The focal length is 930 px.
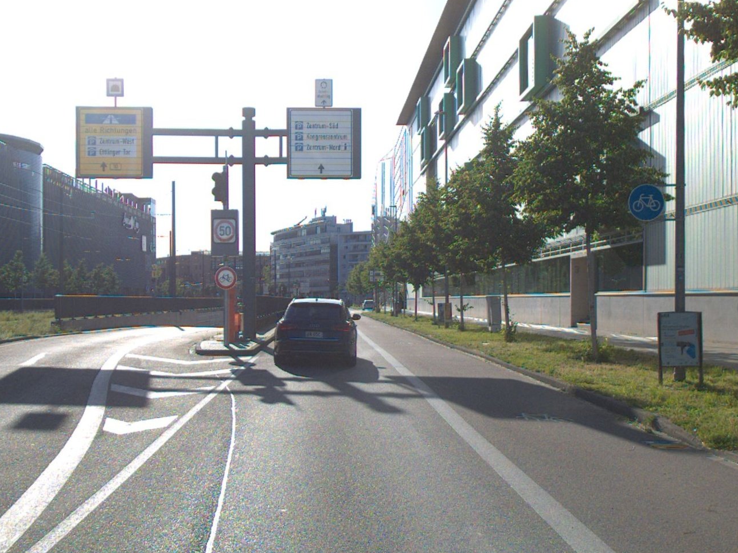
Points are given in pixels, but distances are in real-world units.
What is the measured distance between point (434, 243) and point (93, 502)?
114 ft

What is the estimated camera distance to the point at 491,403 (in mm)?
13687

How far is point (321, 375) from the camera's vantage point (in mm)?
17760

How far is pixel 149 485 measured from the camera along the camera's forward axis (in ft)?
24.3

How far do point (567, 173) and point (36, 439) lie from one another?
13515 mm

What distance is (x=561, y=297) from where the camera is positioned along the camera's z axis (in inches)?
1686

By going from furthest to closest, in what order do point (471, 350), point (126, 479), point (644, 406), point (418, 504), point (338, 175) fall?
point (338, 175)
point (471, 350)
point (644, 406)
point (126, 479)
point (418, 504)

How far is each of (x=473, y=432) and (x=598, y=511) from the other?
12.6 ft

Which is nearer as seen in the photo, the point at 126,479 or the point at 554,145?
the point at 126,479

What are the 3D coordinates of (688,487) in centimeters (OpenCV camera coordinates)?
(270, 170, 784)

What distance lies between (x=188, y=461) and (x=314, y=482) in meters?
1.53

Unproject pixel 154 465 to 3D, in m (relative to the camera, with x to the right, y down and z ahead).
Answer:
(-1.93, 1.62, 8.28)

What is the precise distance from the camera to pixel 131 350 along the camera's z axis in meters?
23.9

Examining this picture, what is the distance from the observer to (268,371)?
18.5 m

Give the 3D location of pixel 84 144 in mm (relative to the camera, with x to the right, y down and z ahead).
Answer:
(-9639, -4265, 31229)

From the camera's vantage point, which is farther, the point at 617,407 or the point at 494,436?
the point at 617,407

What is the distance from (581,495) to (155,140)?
26.5 m

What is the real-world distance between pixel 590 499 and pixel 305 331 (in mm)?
12528

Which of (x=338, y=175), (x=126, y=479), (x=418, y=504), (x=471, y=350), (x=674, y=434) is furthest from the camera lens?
(x=338, y=175)

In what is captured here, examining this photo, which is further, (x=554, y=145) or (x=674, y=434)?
(x=554, y=145)

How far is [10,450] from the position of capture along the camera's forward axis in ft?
28.9

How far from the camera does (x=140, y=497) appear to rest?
689cm

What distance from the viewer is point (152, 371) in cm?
1793
